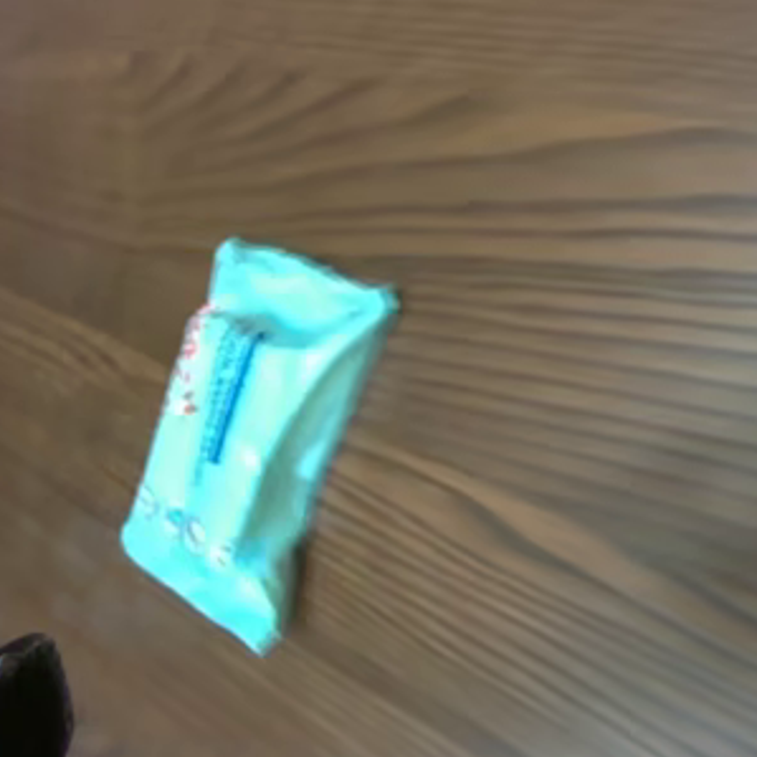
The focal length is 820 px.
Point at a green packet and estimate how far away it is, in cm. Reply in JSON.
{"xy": [284, 332], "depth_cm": 27.7}
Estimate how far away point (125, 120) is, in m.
0.361
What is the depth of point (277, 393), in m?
0.272
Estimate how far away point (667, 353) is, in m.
0.233
